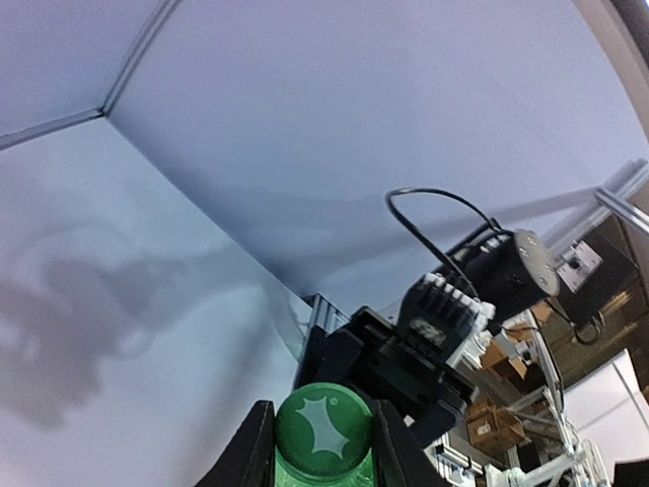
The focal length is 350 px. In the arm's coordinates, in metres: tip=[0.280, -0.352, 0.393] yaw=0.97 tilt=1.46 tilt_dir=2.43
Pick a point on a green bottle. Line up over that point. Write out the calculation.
Green bottle: at (322, 423)
Going straight down, the gripper lands at: (323, 417)
Offset right in the picture ≈ -0.003 m
Offset up in the picture ≈ -0.004 m
Picture right, in the arm's axes = (cos(yaw), sin(yaw)) = (cos(0.97), sin(0.97)) = (0.565, 0.825)
Picture up, in the arm's axes = (-sin(yaw), cos(yaw)) = (-0.825, 0.565)
Move = offset right * picture right + offset up * picture up = -0.003 * (0.565, 0.825) + (-0.004) * (-0.825, 0.565) = (0.002, -0.005) m
New position = tip + move = (0.280, -0.352) + (0.002, -0.005) = (0.282, -0.357) m
Distance to move = sqrt(0.002^2 + (-0.005)^2) = 0.005 m
Lined up before the move (within 0.02 m)? 0.005 < 0.02, so yes
